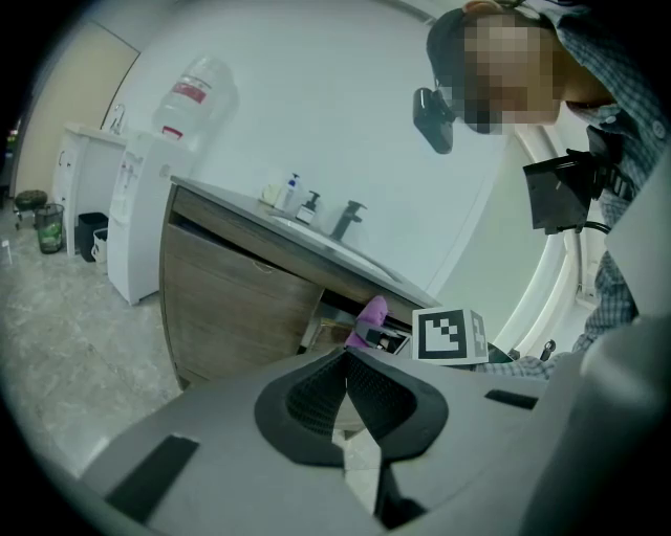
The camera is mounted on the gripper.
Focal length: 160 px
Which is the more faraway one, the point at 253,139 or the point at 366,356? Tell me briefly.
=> the point at 253,139
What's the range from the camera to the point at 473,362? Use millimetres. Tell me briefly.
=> Roughly 121 mm.
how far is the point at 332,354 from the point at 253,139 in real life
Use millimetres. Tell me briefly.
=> Somewhere around 951 mm.
